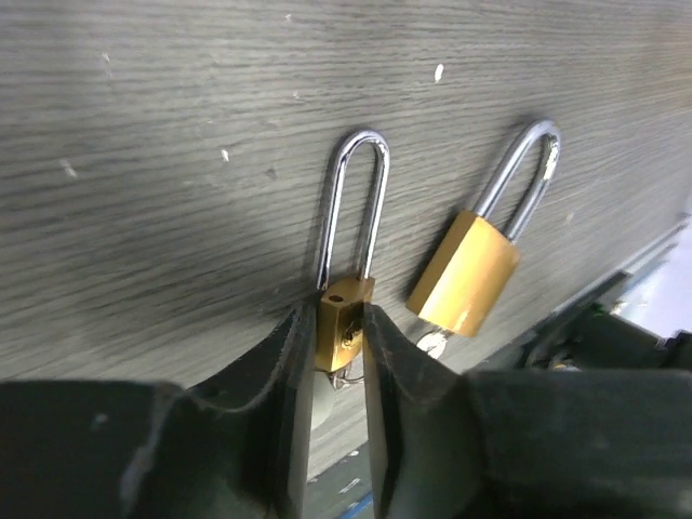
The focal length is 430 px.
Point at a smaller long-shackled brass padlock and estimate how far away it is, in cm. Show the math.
Pixel: (340, 313)
Edges: (333, 371), (364, 129)
Size in pixels = sqrt((364 - 333)^2 + (371 - 129)^2) = 244 px
Real size: about 8.0 cm
Distance = focal length * real size / size in pixels = 430 * 8.0 / 244 = 14.1 cm
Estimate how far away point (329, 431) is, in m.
0.203
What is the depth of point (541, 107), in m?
0.196
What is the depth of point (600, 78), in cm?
22.2
